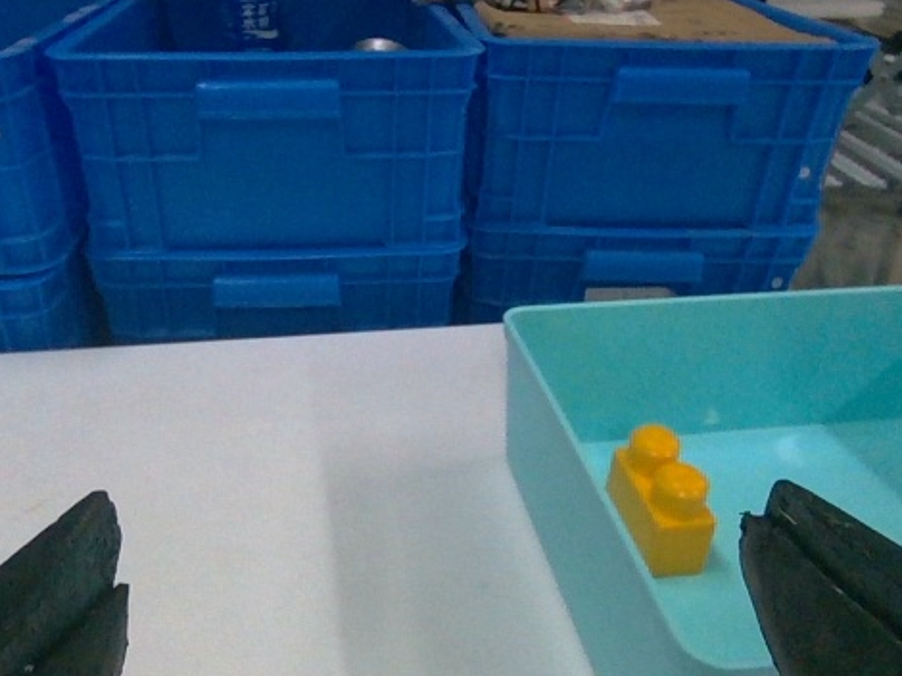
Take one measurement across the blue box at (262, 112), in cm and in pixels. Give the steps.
Physical size ≈ 28.8 cm
Edge pixels: (73, 118), (465, 107)
Size in pixels = √((465 - 73)² + (118 - 107)²) = 392 px
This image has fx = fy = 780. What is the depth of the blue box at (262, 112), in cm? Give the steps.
Distance = focal length × physical size / size in pixels = 780 × 28.8 / 392 = 57.3 cm
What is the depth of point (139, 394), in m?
0.544
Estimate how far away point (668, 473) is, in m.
0.381
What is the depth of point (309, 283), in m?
0.629
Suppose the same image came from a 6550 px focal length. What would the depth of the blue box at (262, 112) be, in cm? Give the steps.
Distance = focal length × physical size / size in pixels = 6550 × 28.8 / 392 = 481.2 cm
